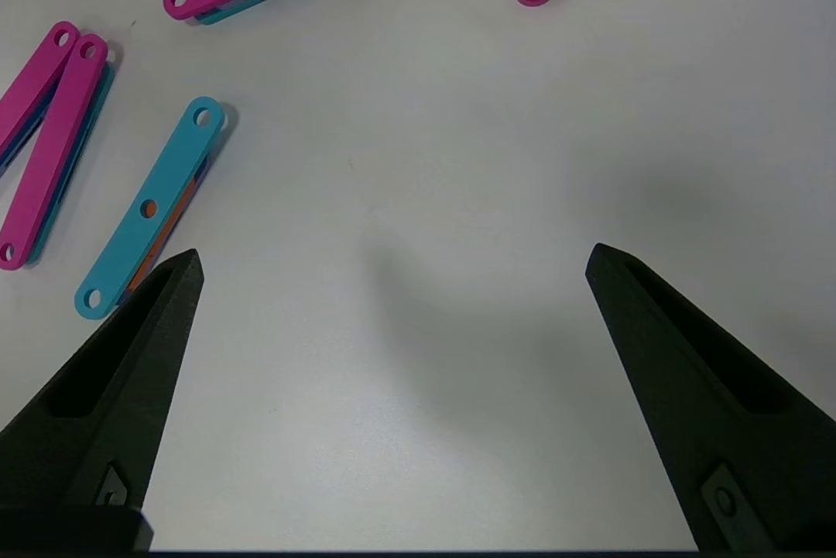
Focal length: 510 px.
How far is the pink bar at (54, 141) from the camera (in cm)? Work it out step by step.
Real size ≈ 12.8 cm
Endpoints: (4, 269), (96, 36)
Apparent size = √((96 - 4)² + (269 - 36)²) = 251 px
Depth = focal length × real size / apparent size = 510 × 12.8 / 251 = 26.0 cm
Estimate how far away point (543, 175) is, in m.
0.204
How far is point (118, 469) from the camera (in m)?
0.079
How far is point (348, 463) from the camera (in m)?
0.208
